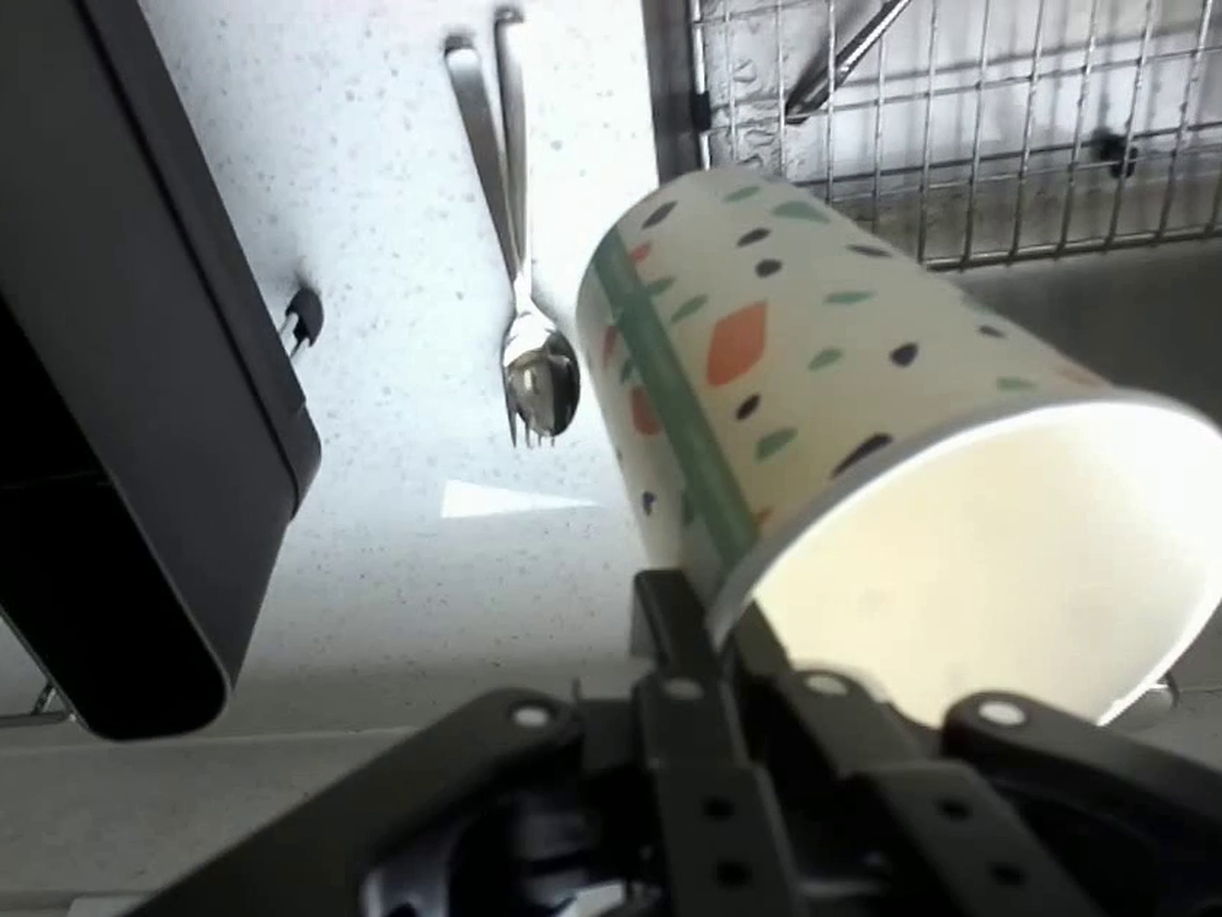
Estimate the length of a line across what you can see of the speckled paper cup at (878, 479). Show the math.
Real size ≈ 12.4 cm
Edge pixels: (577, 310), (1184, 651)
Apparent size = sqrt((1184 - 577)^2 + (651 - 310)^2) = 696 px
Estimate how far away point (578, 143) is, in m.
0.409
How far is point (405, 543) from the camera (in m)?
0.545
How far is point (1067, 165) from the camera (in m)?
0.626
